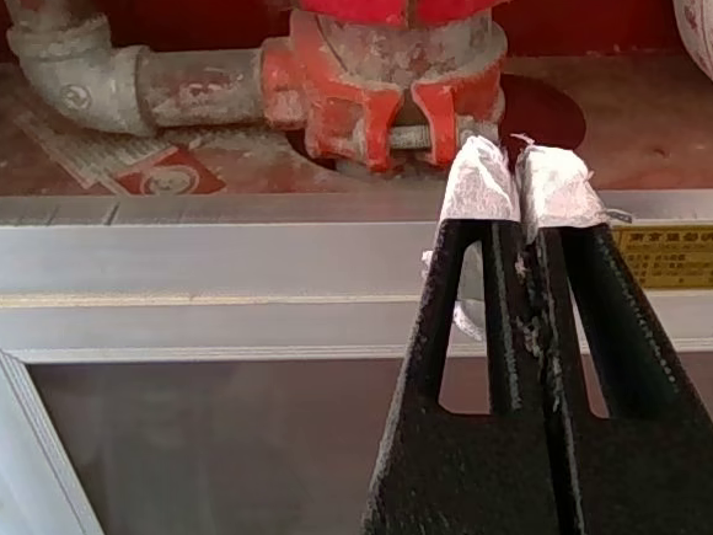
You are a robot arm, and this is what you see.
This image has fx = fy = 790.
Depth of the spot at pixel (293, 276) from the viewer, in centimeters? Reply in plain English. Measured from the camera, the spot at pixel (293, 276) is 31.6 cm away.
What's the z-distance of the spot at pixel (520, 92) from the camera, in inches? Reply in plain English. Relative to the camera, the spot at pixel (520, 92) sits at a depth of 15.2 in.
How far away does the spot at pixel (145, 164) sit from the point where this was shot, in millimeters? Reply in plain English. The distance between the lens and the spot at pixel (145, 164) is 368 mm.
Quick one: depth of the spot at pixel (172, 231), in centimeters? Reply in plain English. Seen from the camera, the spot at pixel (172, 231) lies at a depth of 30.7 cm.
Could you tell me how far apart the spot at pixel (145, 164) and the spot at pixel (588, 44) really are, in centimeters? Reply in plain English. The vector from the spot at pixel (145, 164) to the spot at pixel (588, 44) has a length of 23.4 cm.
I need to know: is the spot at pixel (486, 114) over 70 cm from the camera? nope
